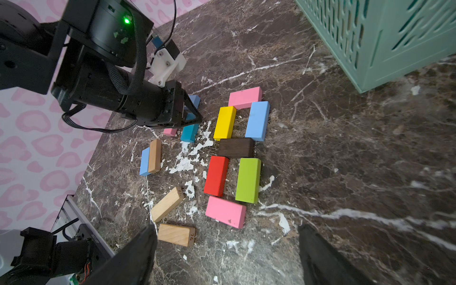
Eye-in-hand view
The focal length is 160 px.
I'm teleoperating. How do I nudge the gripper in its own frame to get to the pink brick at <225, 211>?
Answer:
Shift 0.2 cm left, 10.2 cm down and 10.7 cm forward.
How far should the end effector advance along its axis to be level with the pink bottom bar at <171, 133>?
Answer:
Roughly 27.8 cm ahead of the tips.
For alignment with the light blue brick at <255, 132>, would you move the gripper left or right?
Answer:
The light blue brick at <255, 132>? right.
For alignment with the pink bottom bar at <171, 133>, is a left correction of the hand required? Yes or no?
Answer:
yes
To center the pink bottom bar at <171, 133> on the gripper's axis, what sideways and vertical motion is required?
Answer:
Move 12.9 cm left and 5.8 cm down.
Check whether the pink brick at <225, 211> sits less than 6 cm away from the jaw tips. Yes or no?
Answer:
no
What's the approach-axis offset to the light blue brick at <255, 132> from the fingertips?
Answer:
About 17.2 cm, forward only.
